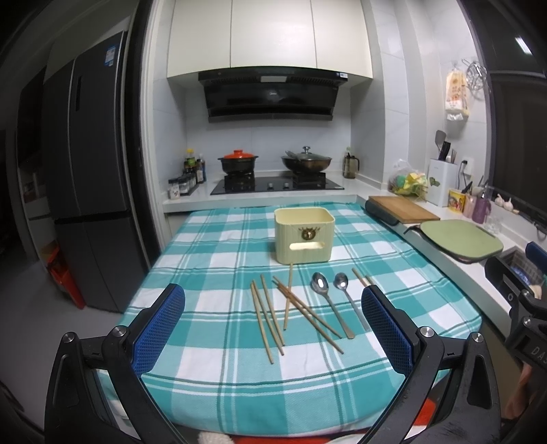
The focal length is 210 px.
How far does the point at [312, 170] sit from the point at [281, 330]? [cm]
101.9

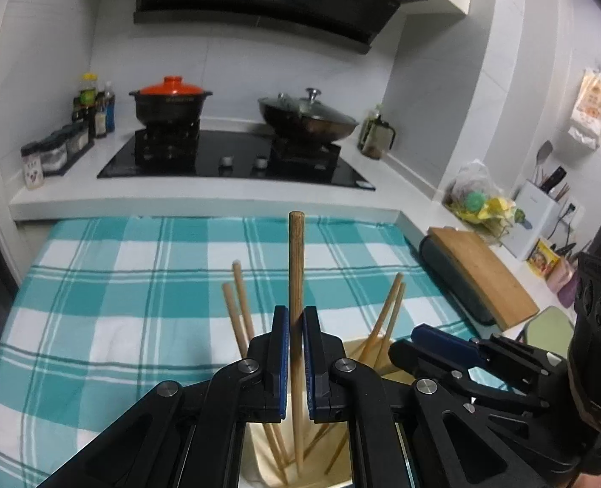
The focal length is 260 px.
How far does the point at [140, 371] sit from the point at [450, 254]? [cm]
61.3

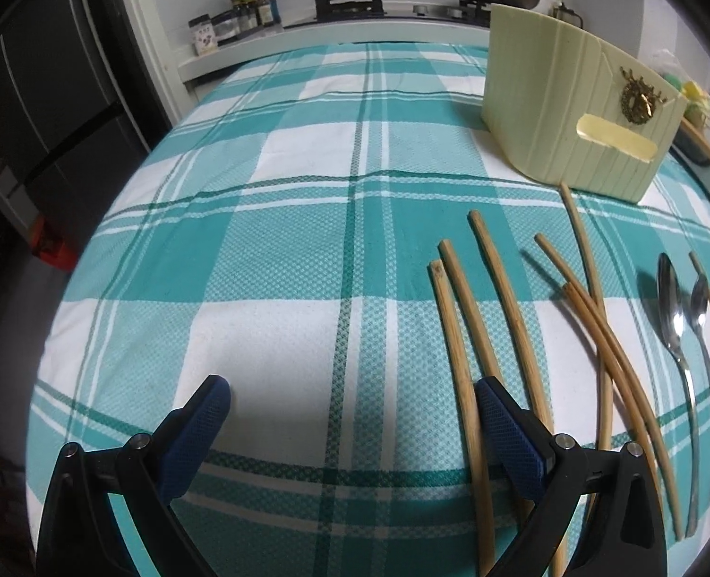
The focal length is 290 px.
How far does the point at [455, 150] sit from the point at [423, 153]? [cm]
2.8

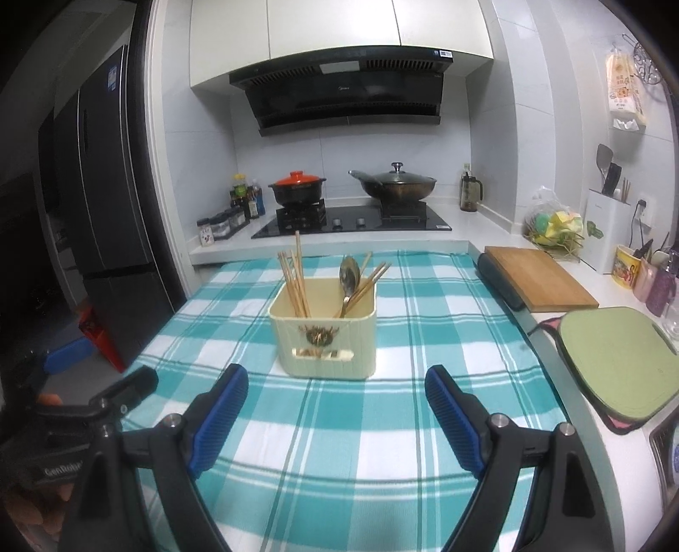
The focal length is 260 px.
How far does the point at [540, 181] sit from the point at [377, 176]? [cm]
66.5

